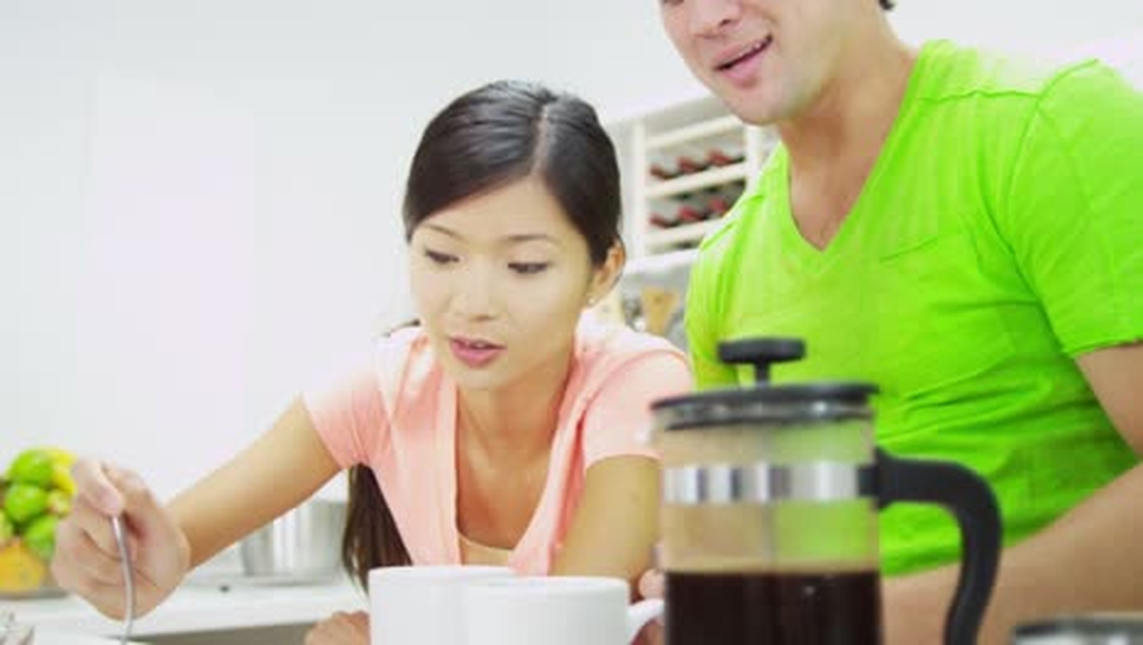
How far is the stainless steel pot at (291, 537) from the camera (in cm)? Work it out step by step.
Opposite edges: (240, 541), (341, 541)
Actual size ≈ 19.4 cm
Apparent size = 341 − 240 = 101 px
Focal length ≈ 1290 px
Distance = focal length × actual size / apparent size = 1290 × 19.4 / 101 = 247.8 cm
